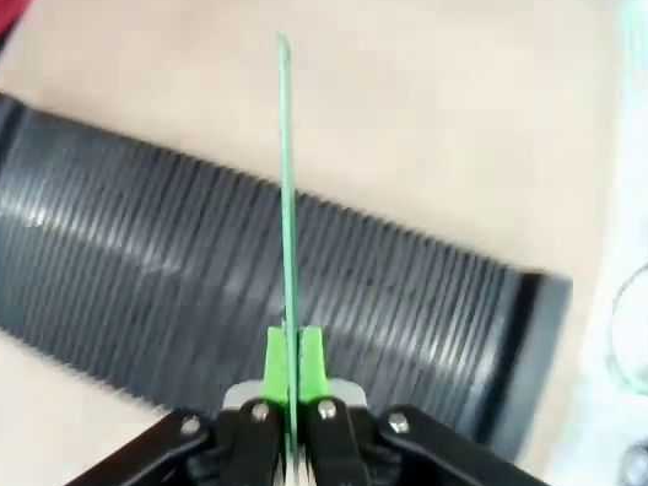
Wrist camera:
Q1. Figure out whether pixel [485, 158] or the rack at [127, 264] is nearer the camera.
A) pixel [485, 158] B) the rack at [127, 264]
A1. B

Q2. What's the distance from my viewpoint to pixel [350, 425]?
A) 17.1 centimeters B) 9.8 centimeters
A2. B

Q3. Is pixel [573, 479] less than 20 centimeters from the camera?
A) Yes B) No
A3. B

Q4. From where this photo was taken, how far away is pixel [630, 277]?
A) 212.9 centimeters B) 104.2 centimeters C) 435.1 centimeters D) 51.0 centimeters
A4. D

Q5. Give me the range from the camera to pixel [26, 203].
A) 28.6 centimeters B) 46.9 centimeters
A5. A

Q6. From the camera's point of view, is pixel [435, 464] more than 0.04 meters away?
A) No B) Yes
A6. B

